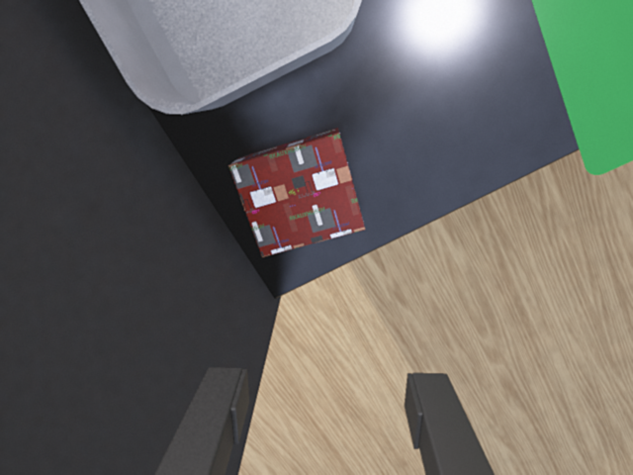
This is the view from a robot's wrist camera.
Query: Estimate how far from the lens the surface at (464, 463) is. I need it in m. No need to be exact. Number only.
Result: 0.08
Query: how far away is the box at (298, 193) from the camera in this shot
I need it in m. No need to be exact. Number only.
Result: 0.34
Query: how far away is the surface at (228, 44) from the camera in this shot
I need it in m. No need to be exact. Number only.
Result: 0.34
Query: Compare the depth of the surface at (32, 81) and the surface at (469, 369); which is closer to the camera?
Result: surface at (32, 81)
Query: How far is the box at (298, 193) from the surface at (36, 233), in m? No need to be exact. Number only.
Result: 0.19
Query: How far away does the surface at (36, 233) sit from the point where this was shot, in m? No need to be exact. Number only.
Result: 0.19
